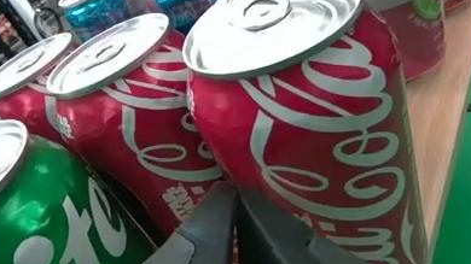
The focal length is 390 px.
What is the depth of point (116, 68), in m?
0.132
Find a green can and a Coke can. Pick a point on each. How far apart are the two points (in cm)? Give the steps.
Green can: at (3, 212), depth ≈ 10.3 cm
Coke can: at (297, 99), depth ≈ 9.4 cm
Difference across the image ≈ 8.1 cm
Depth difference = 10.3 - 9.4 = 0.9 cm
Straight-line distance = sqrt(difference across the image^2 + depth difference^2) = sqrt(8.1^2 + 0.9^2) = 8.1 cm
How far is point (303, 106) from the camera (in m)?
0.094
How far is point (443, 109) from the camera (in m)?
0.220
